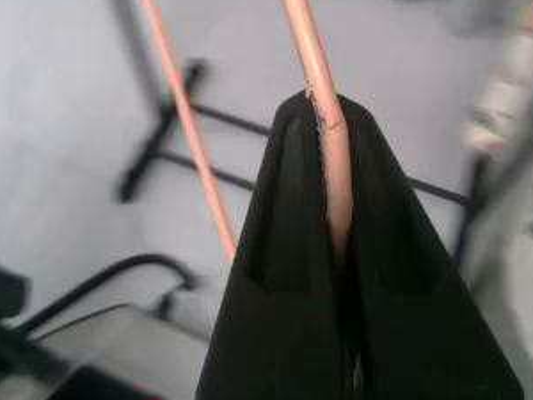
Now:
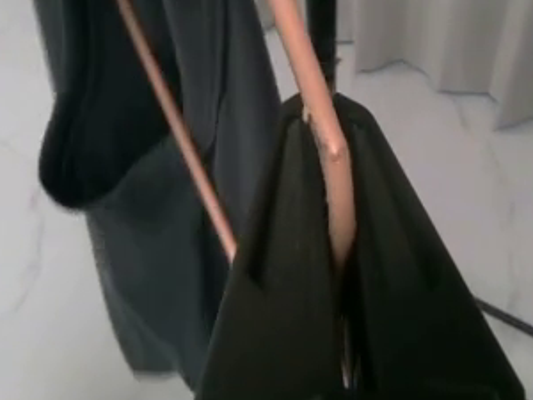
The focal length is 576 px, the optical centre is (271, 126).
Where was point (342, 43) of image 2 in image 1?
out of view
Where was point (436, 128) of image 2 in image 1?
out of view
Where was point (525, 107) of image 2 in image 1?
out of view
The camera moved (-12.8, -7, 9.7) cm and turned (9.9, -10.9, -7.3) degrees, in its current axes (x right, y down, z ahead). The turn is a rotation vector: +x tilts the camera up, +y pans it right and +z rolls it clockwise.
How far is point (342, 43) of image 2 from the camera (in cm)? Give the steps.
Match in image 1: out of view, so can't triangulate
Depth by eye ~ 170.8 cm
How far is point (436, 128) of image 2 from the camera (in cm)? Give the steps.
Match in image 1: out of view, so can't triangulate
Depth by eye ~ 147.3 cm
